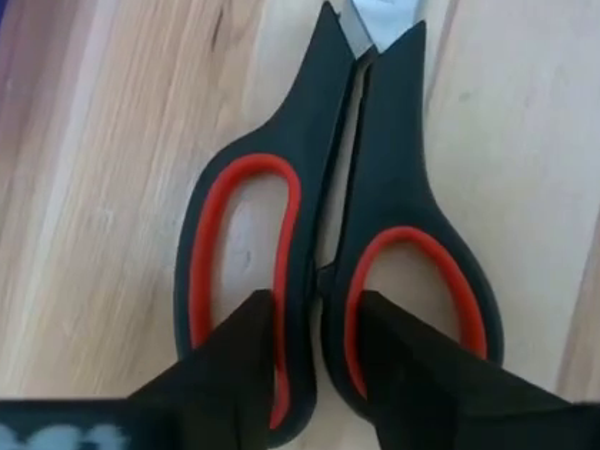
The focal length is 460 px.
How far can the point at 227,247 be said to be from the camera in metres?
0.11

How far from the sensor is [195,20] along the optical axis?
10.9cm

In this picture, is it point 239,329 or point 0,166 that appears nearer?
point 239,329

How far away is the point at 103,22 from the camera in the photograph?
111 mm

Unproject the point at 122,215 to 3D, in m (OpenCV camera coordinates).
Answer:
(-0.043, -0.002, 0.110)

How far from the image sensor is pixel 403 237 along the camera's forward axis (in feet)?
0.33

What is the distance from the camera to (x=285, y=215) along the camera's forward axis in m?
0.10

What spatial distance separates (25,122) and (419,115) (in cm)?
9.5

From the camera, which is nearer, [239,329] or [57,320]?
[239,329]

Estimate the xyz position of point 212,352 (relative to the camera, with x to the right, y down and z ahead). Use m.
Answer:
(-0.014, 0.020, 0.073)

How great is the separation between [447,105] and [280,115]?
1.45 inches

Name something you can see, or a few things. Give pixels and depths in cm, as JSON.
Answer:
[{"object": "scissors", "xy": [337, 229], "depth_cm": 10.5}]

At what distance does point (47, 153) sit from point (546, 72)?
0.12 meters

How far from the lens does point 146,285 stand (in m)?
0.11

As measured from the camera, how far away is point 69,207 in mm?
111

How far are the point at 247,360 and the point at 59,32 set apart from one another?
0.10m

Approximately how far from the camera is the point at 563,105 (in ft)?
0.33

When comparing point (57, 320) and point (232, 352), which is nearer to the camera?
point (232, 352)
